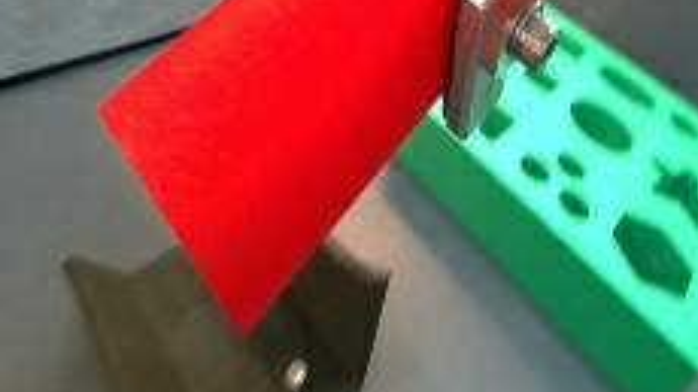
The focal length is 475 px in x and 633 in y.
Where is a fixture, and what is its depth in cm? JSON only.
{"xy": [229, 363], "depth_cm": 24.9}
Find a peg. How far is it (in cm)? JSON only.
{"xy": [289, 105], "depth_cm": 10.9}
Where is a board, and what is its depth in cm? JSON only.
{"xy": [623, 166], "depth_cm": 35.5}
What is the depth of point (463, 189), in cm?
34.3
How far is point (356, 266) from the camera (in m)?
0.229
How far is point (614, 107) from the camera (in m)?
0.405
